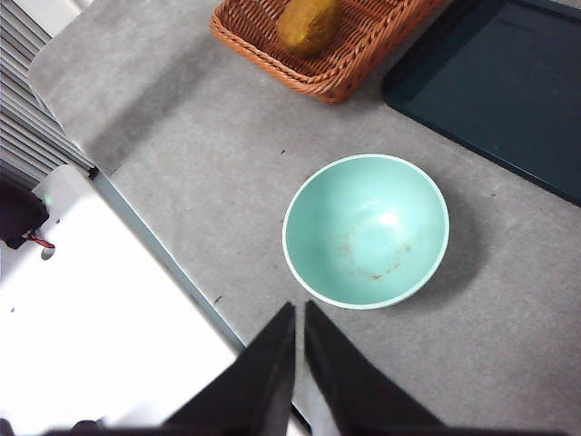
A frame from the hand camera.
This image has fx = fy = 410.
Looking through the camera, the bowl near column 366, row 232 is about 34.7cm away.
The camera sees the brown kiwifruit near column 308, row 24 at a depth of 41.0cm.
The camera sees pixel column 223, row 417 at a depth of 6.8cm.
